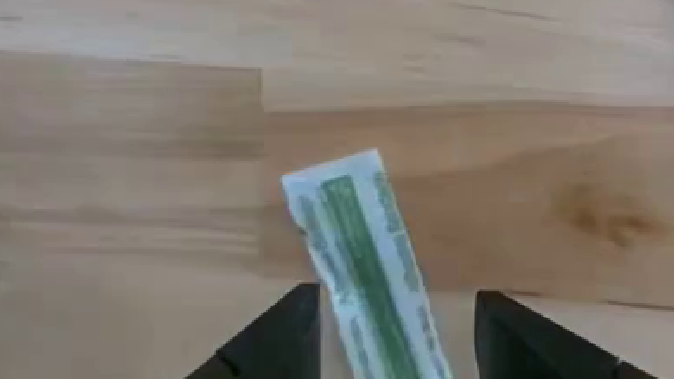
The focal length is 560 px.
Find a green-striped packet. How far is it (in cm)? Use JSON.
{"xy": [370, 288], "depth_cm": 11.7}
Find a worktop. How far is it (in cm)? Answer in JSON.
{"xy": [54, 106], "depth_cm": 11.4}
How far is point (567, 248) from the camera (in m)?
0.108
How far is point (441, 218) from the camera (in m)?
0.110
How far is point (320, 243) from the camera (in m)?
0.116
